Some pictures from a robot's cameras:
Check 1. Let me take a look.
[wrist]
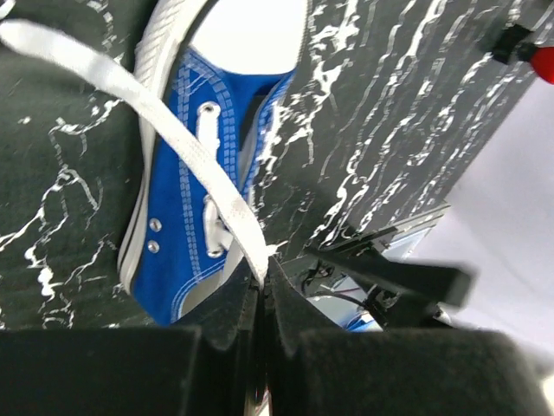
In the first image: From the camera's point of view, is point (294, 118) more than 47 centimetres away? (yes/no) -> no
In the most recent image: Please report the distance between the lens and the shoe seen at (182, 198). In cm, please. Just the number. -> 20.5
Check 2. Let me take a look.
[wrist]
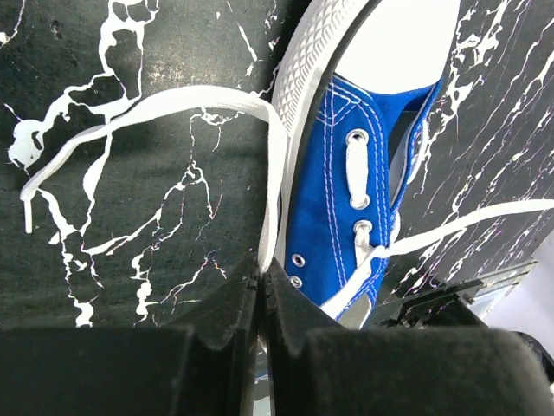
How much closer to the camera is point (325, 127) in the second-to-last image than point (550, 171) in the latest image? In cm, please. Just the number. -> 12.7
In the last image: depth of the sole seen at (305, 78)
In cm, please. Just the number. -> 15.8
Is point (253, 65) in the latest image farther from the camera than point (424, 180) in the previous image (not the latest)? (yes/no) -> no
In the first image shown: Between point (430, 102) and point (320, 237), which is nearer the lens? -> point (430, 102)
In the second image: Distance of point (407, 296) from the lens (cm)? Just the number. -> 47.4
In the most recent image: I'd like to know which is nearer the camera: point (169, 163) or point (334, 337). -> point (334, 337)
